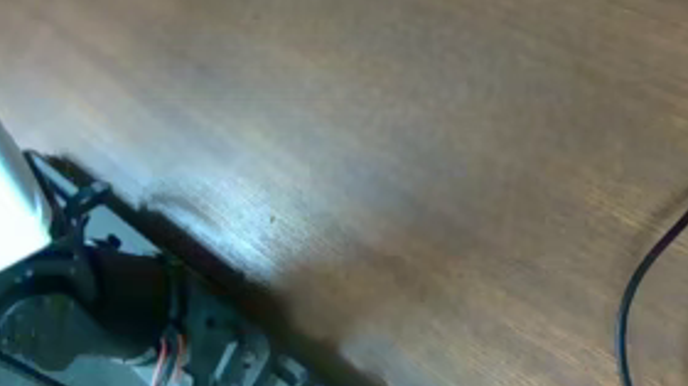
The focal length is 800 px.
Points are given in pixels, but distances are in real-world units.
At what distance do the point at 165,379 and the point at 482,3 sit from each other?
29.3 cm

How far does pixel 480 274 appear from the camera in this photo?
430 mm

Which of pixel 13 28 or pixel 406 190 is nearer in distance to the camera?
pixel 406 190

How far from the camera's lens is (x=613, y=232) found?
15.44 inches

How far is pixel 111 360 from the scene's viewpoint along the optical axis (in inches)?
19.04

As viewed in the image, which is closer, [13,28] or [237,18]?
[237,18]

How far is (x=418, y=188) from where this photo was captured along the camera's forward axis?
46.4 centimetres

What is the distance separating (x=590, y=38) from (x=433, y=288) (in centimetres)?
16.4

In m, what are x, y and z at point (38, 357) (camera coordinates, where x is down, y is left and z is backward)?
(0.080, 0.148, -0.423)

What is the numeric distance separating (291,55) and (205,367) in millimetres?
209

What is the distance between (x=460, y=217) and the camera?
1.457 ft

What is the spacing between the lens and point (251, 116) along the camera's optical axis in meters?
0.553

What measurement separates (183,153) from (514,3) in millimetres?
261

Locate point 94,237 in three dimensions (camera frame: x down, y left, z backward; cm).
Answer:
(2.9, 16.5, -57.2)

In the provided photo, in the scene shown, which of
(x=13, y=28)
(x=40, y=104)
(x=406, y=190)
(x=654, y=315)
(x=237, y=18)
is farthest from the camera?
(x=13, y=28)

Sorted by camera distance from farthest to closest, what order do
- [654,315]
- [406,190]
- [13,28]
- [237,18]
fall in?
[13,28] > [237,18] > [406,190] > [654,315]

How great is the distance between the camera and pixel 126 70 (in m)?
0.642

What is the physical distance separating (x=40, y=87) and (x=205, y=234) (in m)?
0.244

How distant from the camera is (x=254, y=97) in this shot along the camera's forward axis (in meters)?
0.556

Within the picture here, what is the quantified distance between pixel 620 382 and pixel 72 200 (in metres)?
0.395

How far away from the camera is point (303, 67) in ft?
1.764

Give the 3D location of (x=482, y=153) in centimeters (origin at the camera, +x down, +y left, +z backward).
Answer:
(-2.2, -7.9, -44.5)
